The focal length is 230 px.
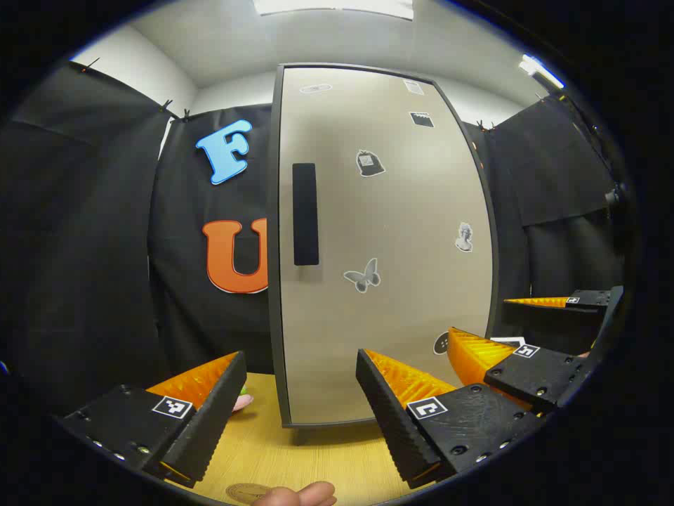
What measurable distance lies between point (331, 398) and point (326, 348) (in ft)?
0.349

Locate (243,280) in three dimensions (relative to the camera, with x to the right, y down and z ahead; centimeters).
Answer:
(-36.2, 12.1, 81.9)

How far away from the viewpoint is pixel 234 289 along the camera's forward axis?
810mm

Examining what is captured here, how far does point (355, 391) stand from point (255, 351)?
2.141 feet

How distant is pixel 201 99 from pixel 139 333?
166.0cm

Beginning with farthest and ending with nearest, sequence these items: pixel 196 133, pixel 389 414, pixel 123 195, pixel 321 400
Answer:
pixel 196 133 → pixel 123 195 → pixel 321 400 → pixel 389 414

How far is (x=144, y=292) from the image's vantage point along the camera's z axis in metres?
0.641

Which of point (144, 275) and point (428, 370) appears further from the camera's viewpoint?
point (144, 275)

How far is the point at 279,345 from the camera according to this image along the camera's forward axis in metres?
0.280

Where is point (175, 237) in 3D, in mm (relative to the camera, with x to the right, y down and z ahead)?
(-689, -82, 785)

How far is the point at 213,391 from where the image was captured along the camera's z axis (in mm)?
76

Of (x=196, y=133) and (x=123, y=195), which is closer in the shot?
(x=123, y=195)

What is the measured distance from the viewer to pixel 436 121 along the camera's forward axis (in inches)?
14.07

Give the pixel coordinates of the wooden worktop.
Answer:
(310, 457)

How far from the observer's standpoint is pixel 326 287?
29.6 centimetres

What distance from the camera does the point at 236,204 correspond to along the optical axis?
86.8cm

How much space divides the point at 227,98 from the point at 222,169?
75.0 centimetres

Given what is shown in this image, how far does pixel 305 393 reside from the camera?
0.917ft
